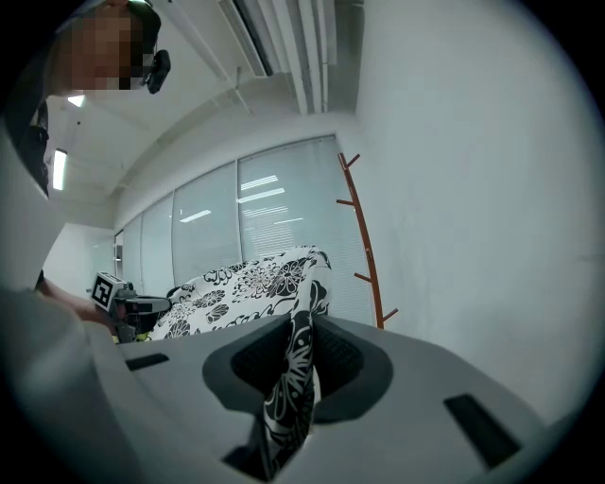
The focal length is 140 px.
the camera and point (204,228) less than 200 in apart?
yes
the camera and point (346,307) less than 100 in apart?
yes
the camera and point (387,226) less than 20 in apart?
no
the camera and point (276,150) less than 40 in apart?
no
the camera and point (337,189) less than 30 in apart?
no
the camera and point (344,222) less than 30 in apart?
no
